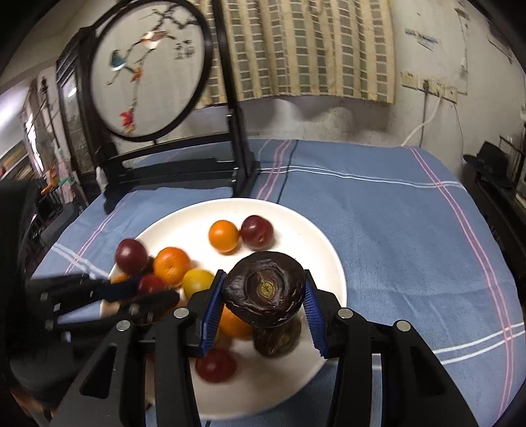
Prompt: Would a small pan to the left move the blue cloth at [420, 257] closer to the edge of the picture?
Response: yes

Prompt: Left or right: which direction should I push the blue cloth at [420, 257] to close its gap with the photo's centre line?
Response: left

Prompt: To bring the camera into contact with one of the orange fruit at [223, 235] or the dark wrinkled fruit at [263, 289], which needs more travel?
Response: the orange fruit

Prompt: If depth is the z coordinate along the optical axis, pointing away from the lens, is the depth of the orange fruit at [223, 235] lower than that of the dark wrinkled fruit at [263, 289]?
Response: no

